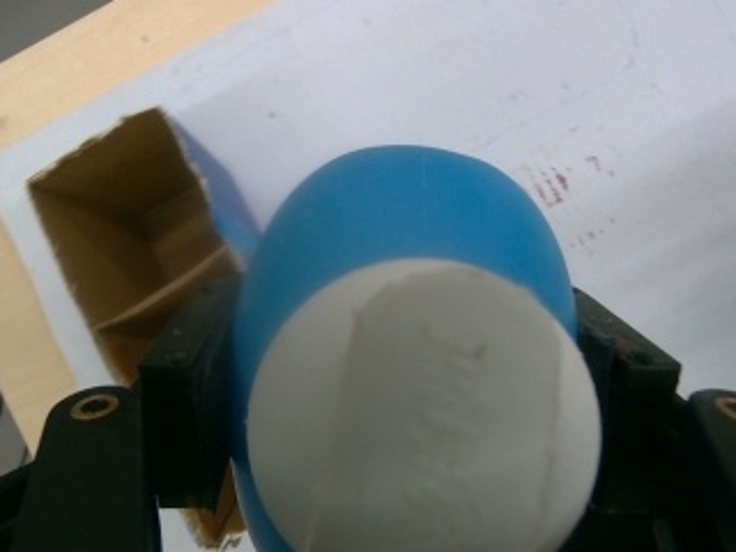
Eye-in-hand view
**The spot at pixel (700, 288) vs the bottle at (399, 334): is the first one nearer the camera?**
no

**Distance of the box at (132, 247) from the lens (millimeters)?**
406

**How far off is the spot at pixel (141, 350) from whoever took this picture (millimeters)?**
329

